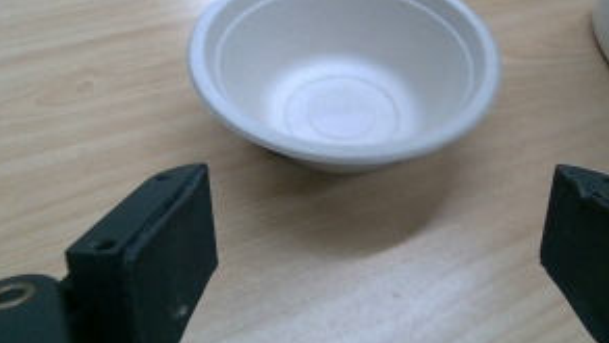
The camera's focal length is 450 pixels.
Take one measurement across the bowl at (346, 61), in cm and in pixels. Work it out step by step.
Physical size ≈ 13.0 cm
Opposite edges: (190, 67), (499, 67)
Size in pixels = 499 - 190 = 309 px
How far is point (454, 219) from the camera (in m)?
0.200
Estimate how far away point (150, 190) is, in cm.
8.5
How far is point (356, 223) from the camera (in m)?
0.196
